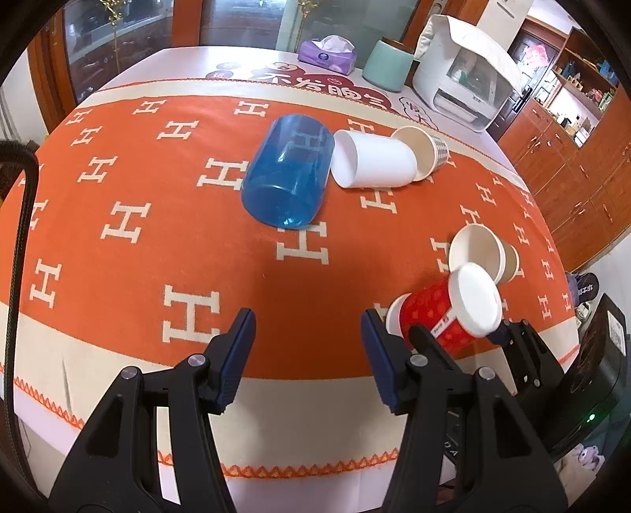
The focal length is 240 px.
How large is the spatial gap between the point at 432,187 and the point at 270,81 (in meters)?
0.357

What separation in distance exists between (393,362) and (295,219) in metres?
0.152

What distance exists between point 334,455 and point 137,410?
0.157 meters

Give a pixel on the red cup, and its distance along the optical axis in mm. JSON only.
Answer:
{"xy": [442, 316], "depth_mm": 144}

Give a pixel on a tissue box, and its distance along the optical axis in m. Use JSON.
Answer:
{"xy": [326, 55], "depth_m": 0.461}

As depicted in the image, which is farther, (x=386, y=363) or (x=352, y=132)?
(x=352, y=132)

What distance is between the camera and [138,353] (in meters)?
0.138

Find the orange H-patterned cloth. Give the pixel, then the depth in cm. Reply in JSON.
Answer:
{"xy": [118, 245], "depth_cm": 17.4}

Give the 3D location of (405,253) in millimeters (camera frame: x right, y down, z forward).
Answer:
(102, 6, 245)

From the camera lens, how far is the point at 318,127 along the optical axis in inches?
8.69

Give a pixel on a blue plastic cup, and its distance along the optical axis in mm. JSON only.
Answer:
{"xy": [288, 174], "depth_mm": 189}

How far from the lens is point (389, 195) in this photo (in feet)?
0.934

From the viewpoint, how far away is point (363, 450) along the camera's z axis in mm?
139

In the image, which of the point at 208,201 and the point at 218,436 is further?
the point at 208,201

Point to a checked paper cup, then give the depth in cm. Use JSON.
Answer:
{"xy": [426, 156], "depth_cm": 27.0}

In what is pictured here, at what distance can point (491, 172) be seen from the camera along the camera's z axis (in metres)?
0.441

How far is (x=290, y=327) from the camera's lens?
0.181 m

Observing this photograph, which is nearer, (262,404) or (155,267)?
(262,404)

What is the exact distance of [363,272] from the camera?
0.221 metres

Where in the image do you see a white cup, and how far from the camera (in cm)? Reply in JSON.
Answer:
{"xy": [375, 166], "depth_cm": 23.7}

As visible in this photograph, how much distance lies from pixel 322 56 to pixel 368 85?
14.0 cm

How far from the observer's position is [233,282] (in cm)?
18.8

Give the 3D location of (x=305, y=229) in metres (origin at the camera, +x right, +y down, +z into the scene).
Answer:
(-0.004, -0.018, 0.229)
